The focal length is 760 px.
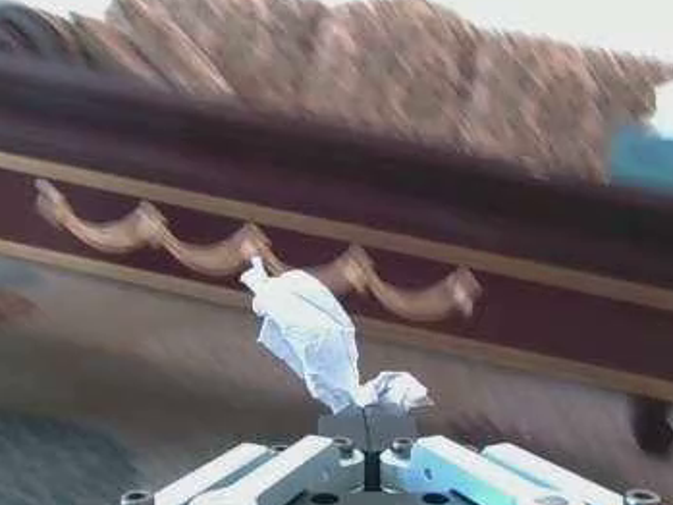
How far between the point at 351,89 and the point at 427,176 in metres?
1.834

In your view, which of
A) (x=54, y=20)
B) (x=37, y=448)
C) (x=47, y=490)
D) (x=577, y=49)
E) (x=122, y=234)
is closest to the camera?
(x=122, y=234)

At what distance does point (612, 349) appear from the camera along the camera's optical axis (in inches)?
30.24

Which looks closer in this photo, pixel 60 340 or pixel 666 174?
pixel 666 174

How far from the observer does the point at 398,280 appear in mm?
770

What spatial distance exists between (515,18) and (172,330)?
180.6 cm

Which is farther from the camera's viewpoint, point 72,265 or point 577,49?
point 577,49

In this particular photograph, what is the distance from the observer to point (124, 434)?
1122mm

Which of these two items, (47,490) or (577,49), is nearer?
(47,490)

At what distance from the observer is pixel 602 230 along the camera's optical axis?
0.738 meters

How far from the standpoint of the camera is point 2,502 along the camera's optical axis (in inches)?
34.59

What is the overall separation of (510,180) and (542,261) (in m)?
0.094

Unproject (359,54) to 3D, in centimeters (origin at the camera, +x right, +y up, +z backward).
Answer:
(7.6, 65.7, -251.1)

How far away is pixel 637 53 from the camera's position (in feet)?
8.966

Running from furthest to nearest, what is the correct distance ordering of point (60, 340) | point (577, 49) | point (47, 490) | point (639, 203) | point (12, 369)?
1. point (577, 49)
2. point (60, 340)
3. point (12, 369)
4. point (47, 490)
5. point (639, 203)

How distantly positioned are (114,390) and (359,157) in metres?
0.755

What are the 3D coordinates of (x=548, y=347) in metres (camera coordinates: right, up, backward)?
(0.216, -0.098, -0.774)

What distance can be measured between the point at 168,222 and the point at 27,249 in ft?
0.509

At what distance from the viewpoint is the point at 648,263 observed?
0.745 meters

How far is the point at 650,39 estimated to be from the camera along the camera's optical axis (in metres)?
2.722

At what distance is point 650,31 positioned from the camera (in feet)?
8.921

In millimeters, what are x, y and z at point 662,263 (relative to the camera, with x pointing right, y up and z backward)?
(319, -11, -744)

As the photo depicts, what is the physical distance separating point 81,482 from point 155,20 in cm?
151.3
